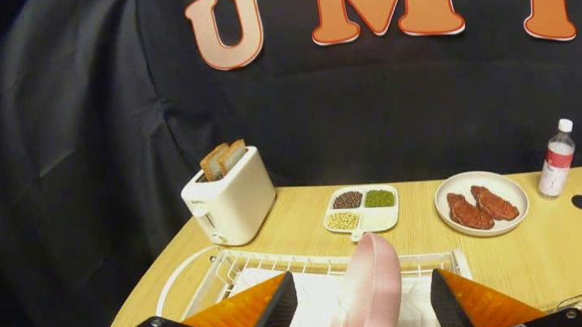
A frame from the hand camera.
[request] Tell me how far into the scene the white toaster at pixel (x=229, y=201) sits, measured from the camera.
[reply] Around 49.5 cm.
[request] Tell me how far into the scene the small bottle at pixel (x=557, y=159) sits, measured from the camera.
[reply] Around 31.7 cm.
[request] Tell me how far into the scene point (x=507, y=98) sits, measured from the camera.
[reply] Around 44.3 cm.
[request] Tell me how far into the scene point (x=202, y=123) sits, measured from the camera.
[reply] Around 87.0 cm.
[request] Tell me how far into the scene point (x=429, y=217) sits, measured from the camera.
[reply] Around 46.0 cm.
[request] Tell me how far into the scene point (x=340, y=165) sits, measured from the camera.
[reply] Around 73.3 cm.
